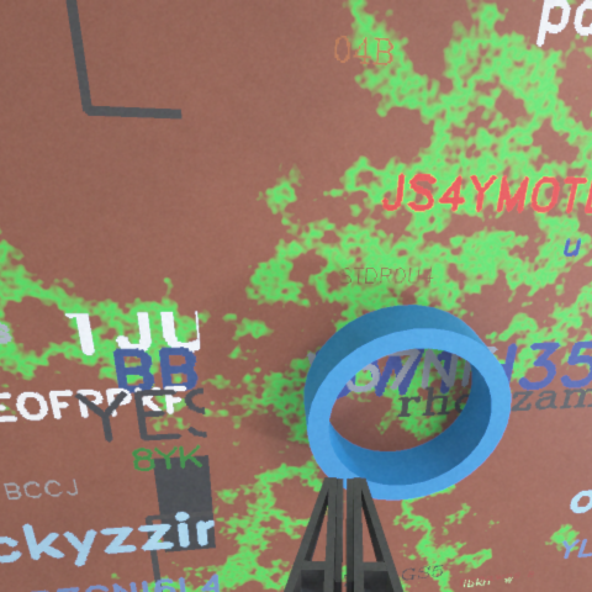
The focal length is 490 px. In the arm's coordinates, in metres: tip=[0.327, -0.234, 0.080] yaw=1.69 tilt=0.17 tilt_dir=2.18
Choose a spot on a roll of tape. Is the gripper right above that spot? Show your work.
Roll of tape: pixel (426, 458)
Going straight down, the gripper lands at: (318, 348)
Gap right in the image ≈ 0.054 m
Gap up in the image ≈ -0.063 m
Image right, in the arm's axes = (cos(yaw), sin(yaw)) = (cos(1.69), sin(1.69)) = (-0.119, 0.993)
Image up, in the arm's axes = (-sin(yaw), cos(yaw)) = (-0.993, -0.119)
Move = gap right × image right + gap up × image up = 0.054 × (-0.119, 0.993) + (-0.063) × (-0.993, -0.119) = (0.056, 0.061) m
Target = tip + move = (0.327, -0.234) + (0.056, 0.061) = (0.383, -0.173) m
Length of the move = √(0.056² + 0.061²) = 0.083 m
Lined up (within 0.02 m)? 0.083 ≥ 0.02, so no
